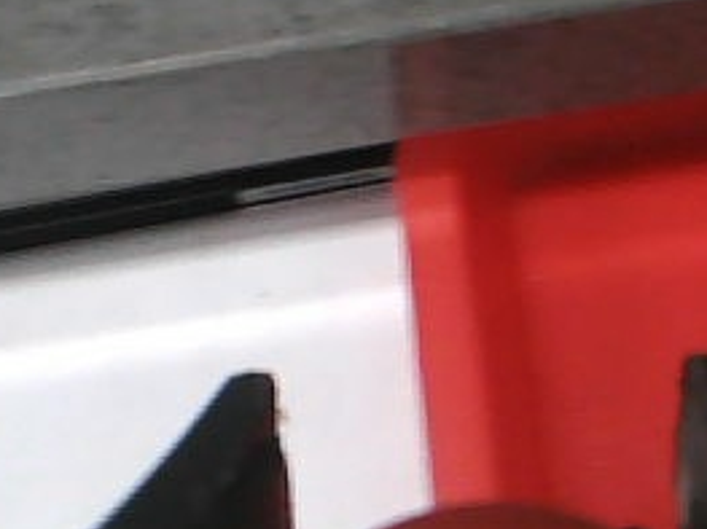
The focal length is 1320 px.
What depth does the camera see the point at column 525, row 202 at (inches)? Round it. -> 12 inches
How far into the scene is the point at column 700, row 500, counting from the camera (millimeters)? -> 103 millimeters
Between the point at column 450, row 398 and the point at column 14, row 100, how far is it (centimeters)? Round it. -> 10 centimeters
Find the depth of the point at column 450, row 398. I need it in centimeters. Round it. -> 27 centimeters
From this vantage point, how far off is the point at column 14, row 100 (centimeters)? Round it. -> 24 centimeters
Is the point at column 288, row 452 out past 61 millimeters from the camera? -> Yes
